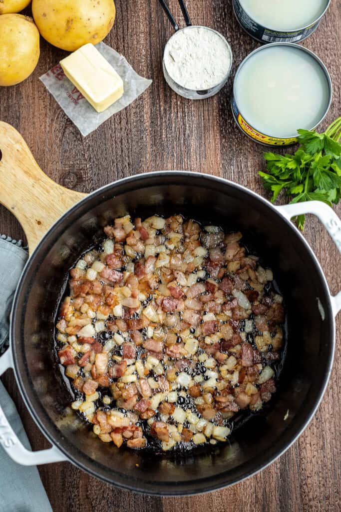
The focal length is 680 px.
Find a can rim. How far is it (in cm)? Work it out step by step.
Position in the image: (303, 50)
Opposite edges: (238, 65), (332, 97)
Size in the image = sqrt((332 - 238)**2 + (97 - 65)**2) = 99 px
Actual size ~ 8.6 cm
Depth = focal length * actual size / size in the image = 680 * 8.6 / 99 = 59.1 cm
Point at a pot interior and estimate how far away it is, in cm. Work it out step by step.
Position in the image: (295, 362)
Opposite edges: (14, 331), (331, 336)
Size in the image = sqrt((331 - 14)**2 + (336 - 331)**2) = 317 px
Actual size ~ 26.7 cm
Depth = focal length * actual size / size in the image = 680 * 26.7 / 317 = 57.3 cm
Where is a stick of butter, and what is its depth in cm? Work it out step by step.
Position in the image: (93, 77)
Opposite edges: (73, 52), (114, 102)
Size in the image = sqrt((114 - 73)**2 + (102 - 52)**2) = 65 px
Actual size ~ 5.6 cm
Depth = focal length * actual size / size in the image = 680 * 5.6 / 65 = 58.6 cm
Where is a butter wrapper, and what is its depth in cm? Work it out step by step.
Position in the image: (80, 102)
Opposite edges: (57, 102), (151, 80)
Size in the image = sqrt((151 - 57)**2 + (102 - 80)**2) = 97 px
Actual size ~ 8.7 cm
Depth = focal length * actual size / size in the image = 680 * 8.7 / 97 = 61.0 cm
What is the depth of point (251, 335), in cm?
60.8
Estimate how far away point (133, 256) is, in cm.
61.2
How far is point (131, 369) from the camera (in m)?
0.60
